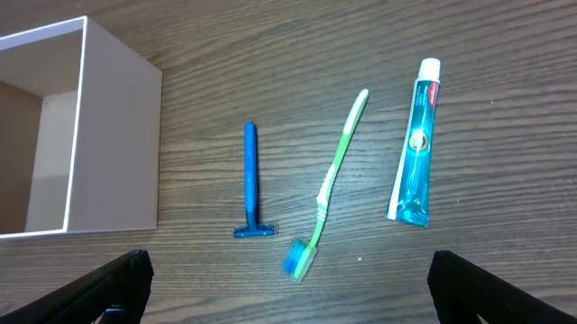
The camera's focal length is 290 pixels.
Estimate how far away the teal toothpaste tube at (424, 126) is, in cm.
25.7
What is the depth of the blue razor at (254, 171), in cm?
28.5
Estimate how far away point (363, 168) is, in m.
0.272
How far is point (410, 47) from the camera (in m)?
0.285
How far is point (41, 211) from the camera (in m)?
0.351
